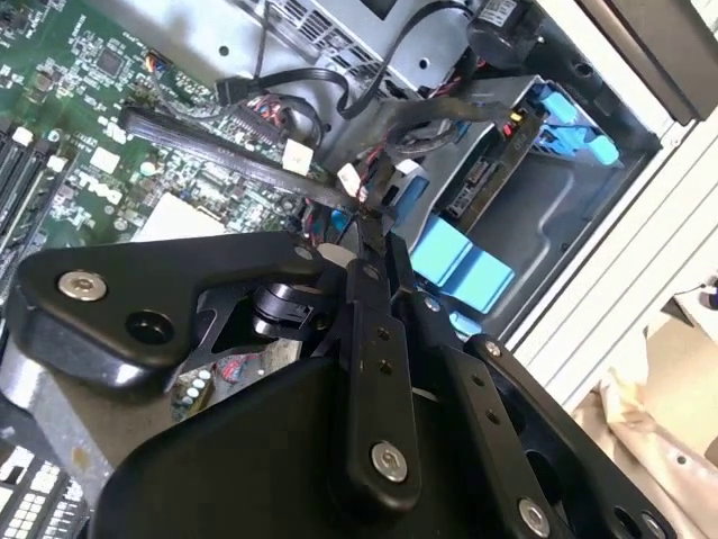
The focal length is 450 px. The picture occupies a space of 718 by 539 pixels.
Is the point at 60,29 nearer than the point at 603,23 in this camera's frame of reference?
No

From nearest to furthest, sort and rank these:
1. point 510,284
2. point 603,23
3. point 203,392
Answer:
1. point 603,23
2. point 510,284
3. point 203,392

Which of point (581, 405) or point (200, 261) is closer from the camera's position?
point (200, 261)

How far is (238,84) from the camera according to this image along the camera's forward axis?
0.848 ft

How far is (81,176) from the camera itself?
0.905ft

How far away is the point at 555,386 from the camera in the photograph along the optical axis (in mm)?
476

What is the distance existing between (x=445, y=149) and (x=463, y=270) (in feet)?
0.203

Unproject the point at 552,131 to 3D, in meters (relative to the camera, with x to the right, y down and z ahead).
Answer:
(0.098, -0.070, 0.224)

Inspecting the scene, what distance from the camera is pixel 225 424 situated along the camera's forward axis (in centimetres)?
6.6

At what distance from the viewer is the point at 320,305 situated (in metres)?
0.110

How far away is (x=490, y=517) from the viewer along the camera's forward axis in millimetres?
65

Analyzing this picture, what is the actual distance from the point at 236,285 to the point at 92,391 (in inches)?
1.38

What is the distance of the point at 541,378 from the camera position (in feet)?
1.527

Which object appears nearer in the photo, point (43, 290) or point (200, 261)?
point (43, 290)

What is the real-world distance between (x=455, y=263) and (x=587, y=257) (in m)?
0.063

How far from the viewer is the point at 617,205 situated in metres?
0.203

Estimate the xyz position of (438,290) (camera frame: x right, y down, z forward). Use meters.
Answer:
(0.039, 0.010, 0.219)

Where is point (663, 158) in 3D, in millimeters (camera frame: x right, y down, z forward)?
(137, -50, 199)

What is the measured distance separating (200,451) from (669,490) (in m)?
0.809

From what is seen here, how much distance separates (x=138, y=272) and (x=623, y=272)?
0.471 meters

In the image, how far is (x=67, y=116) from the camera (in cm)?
26.3

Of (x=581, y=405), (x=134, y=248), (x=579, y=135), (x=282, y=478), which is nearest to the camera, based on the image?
(x=282, y=478)

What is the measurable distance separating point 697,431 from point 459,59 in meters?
1.813
